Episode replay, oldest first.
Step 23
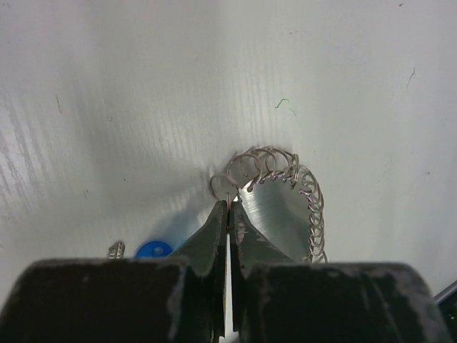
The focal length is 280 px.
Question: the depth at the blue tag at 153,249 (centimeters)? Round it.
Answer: 16 cm.

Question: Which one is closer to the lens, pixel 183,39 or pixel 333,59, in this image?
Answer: Pixel 183,39.

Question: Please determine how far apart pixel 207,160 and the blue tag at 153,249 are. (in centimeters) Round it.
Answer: 6 cm.

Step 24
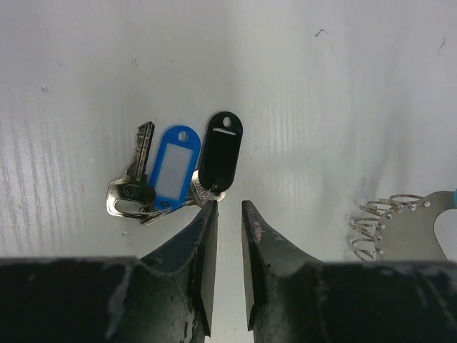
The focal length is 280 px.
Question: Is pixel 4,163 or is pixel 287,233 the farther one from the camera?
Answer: Pixel 287,233.

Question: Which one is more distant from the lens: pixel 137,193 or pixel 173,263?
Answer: Pixel 137,193.

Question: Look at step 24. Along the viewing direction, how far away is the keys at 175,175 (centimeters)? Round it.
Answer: 16 cm.

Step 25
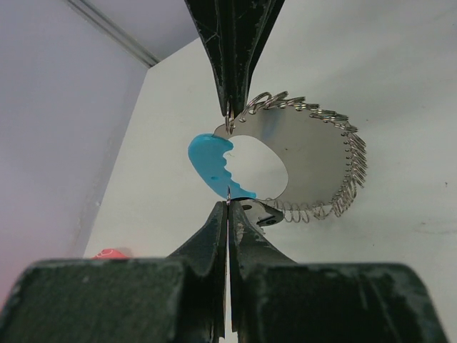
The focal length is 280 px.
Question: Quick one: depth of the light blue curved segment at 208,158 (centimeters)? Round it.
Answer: 20 cm.

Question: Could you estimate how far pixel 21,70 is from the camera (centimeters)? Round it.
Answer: 59 cm.

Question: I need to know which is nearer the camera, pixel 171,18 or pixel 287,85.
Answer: Pixel 287,85.

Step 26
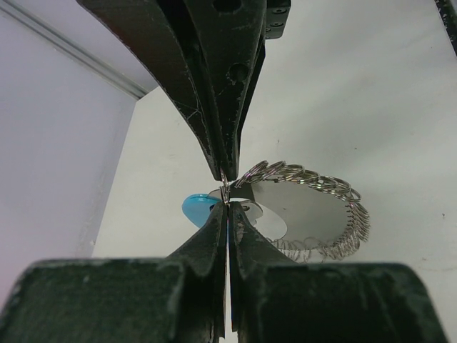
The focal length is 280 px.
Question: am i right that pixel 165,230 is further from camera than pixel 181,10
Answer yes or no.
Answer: Yes.

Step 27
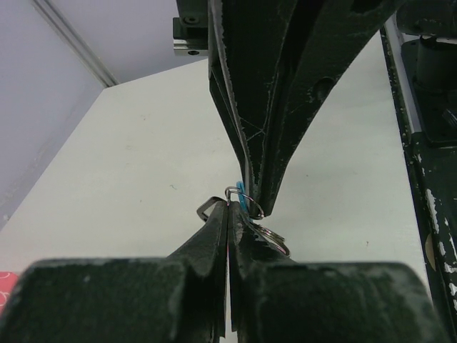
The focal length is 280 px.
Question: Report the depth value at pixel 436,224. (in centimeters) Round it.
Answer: 25 cm.

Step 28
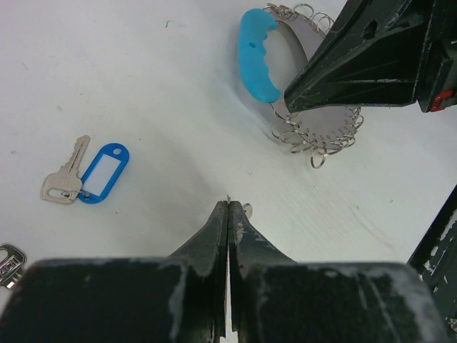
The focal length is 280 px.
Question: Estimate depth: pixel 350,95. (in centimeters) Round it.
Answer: 19 cm.

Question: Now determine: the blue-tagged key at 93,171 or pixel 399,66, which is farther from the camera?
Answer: The blue-tagged key at 93,171.

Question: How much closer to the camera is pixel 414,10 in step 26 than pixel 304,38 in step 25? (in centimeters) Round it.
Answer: 11 cm.

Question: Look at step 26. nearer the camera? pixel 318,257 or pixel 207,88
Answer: Pixel 207,88.

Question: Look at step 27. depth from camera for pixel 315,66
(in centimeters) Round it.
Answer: 9 cm.

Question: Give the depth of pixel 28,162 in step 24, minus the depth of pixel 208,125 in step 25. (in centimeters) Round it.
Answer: -38 cm.

